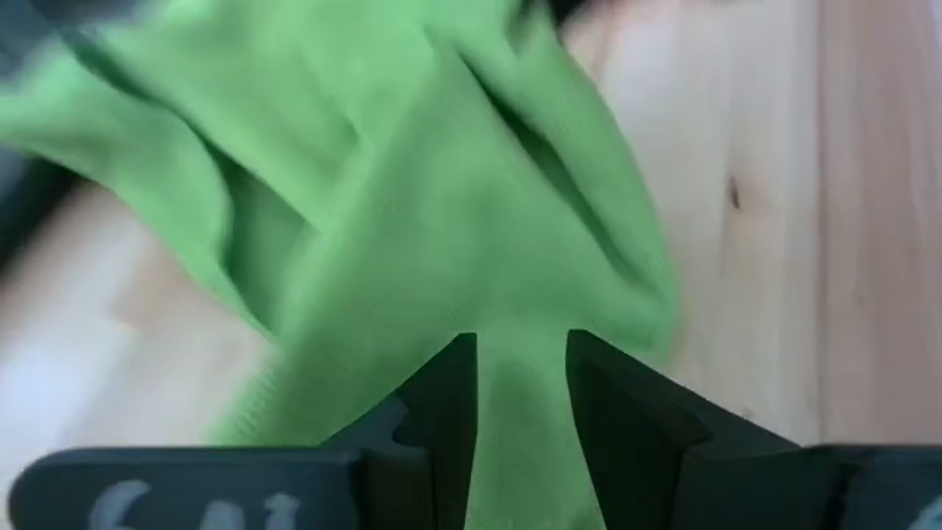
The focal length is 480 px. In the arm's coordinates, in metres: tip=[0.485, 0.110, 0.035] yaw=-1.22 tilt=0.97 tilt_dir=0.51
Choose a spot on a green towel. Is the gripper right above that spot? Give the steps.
Green towel: pixel (420, 137)
Going straight down, the gripper lands at: (532, 385)
Error right in the picture ~ -0.021 m
Error up in the picture ~ 0.061 m
Picture right, in the arm's axes = (cos(yaw), sin(yaw)) = (cos(-1.22), sin(-1.22)) = (0.344, -0.939)
Picture up, in the arm's axes = (-sin(yaw), cos(yaw)) = (0.939, 0.344)
Move = error right * picture right + error up * picture up = -0.021 * (0.344, -0.939) + 0.061 * (0.939, 0.344) = (0.050, 0.041) m
New position = tip + move = (0.485, 0.110) + (0.050, 0.041) = (0.535, 0.151) m
Length of the move = sqrt(0.050**2 + 0.041**2) = 0.065 m
Lined up (within 0.02 m)? 0.065 >= 0.02, so no
